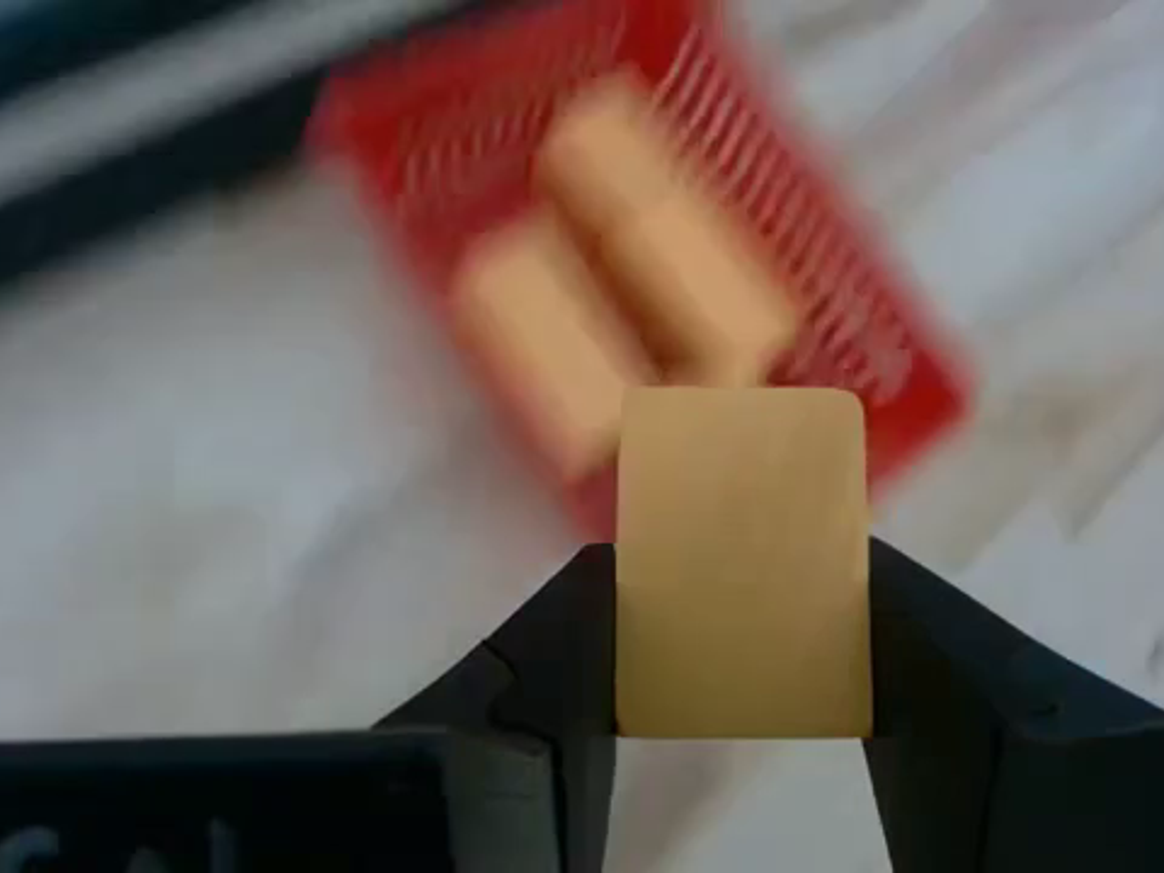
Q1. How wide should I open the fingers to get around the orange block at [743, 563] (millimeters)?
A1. 29 millimeters

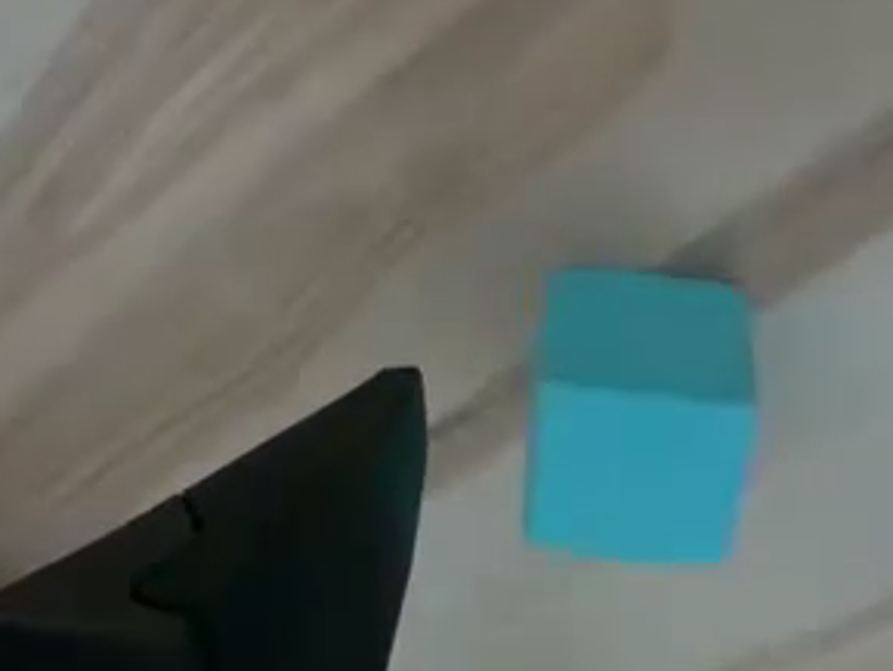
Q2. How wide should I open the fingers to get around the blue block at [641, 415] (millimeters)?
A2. 30 millimeters

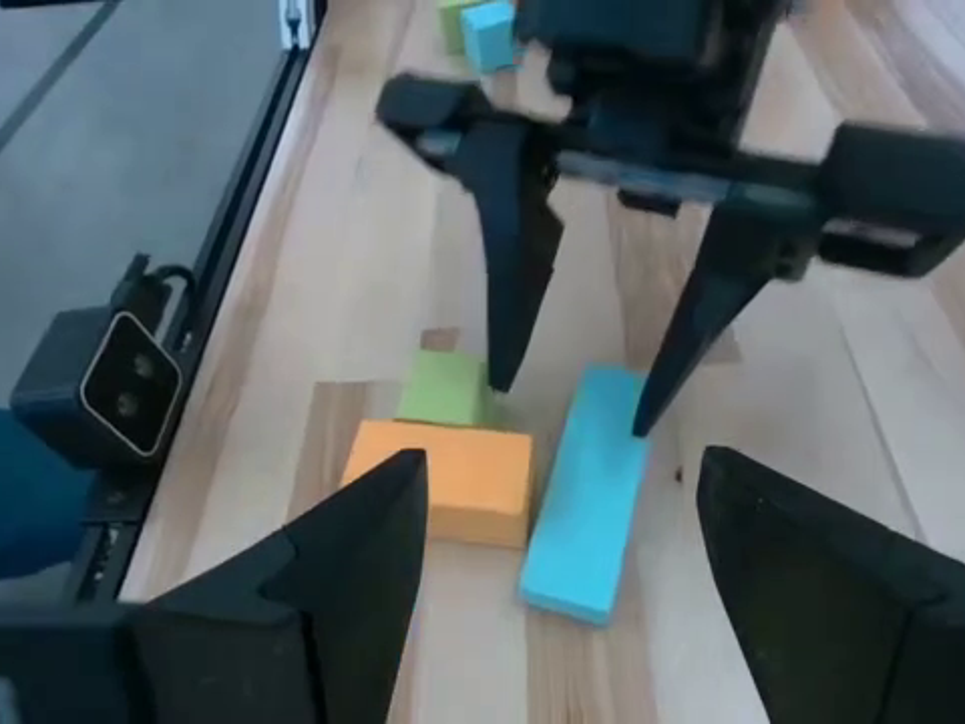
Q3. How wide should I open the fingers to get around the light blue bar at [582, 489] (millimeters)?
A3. 29 millimeters

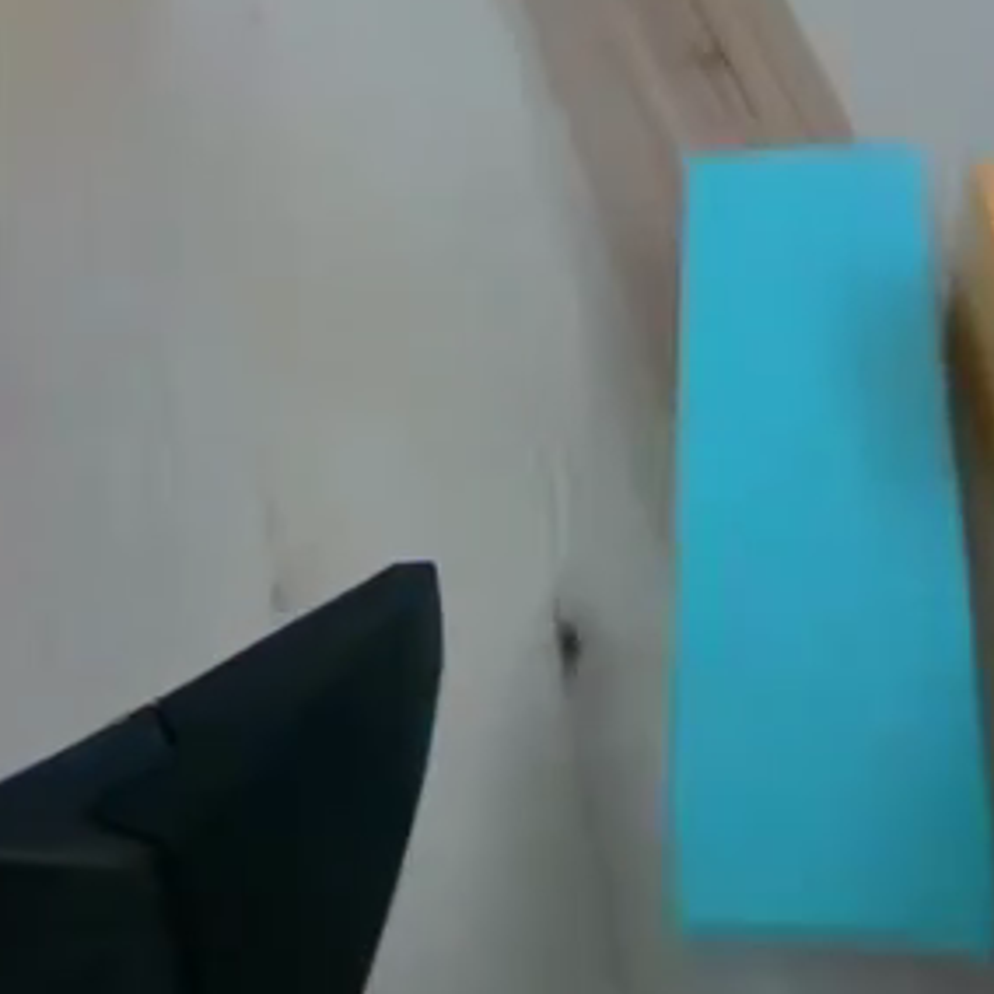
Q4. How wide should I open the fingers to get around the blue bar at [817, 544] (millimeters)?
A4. 29 millimeters

